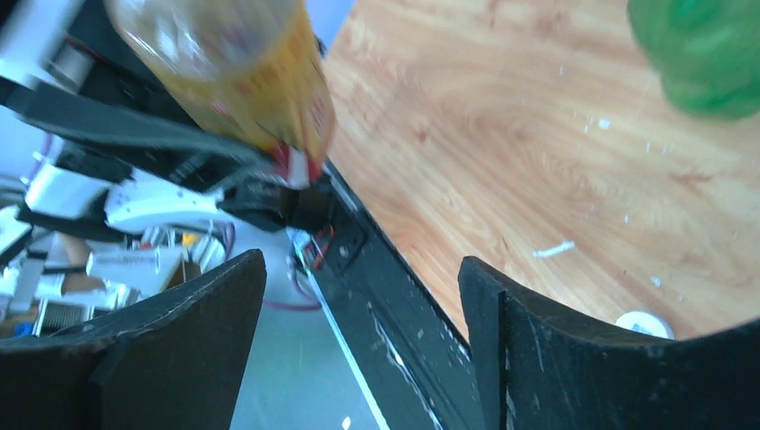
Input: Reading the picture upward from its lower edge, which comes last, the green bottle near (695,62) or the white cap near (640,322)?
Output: the green bottle
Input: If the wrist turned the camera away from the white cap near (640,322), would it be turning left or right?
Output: left
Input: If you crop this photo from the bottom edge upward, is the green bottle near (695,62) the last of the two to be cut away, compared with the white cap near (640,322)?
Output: yes
